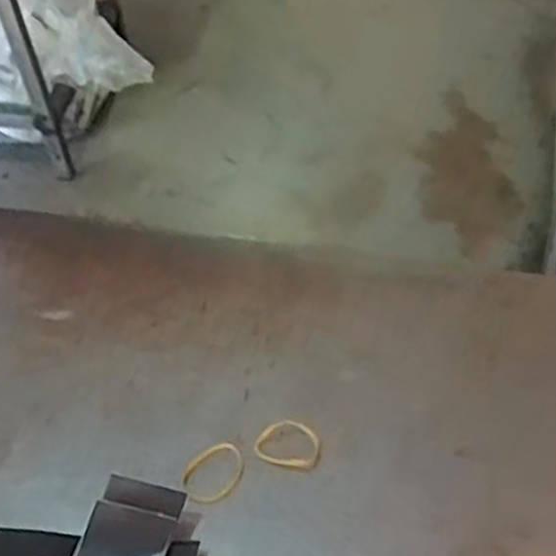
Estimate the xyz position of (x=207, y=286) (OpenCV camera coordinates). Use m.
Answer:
(-0.060, 0.011, 0.710)

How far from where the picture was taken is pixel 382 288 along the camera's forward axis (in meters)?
0.71

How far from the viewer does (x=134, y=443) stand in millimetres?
602

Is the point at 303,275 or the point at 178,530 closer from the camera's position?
the point at 178,530

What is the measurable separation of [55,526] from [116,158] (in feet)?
4.97

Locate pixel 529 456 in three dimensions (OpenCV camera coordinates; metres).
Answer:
(0.198, 0.140, 0.568)

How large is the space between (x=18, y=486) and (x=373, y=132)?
1.59 meters

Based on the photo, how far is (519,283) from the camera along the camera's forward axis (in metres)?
0.68

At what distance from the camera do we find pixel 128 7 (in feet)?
7.72

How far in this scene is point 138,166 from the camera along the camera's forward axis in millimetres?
1992

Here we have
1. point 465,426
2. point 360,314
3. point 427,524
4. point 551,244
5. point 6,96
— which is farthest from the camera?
point 6,96

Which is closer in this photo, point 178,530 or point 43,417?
point 178,530

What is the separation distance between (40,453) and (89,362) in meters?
0.09

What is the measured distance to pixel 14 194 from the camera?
6.772ft

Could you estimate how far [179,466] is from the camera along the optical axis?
58.5 centimetres

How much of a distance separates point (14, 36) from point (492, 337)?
1.47m

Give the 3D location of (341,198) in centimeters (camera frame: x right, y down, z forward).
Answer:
(16.6, -19.2, 196.6)

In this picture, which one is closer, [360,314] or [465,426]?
[465,426]

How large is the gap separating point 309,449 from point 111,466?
0.489 feet

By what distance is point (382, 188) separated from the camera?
1.94 m

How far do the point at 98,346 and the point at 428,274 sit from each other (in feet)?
1.00

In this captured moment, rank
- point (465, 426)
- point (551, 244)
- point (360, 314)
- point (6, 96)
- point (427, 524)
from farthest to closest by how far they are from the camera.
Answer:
point (6, 96)
point (551, 244)
point (360, 314)
point (465, 426)
point (427, 524)

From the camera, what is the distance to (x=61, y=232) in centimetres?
77.6
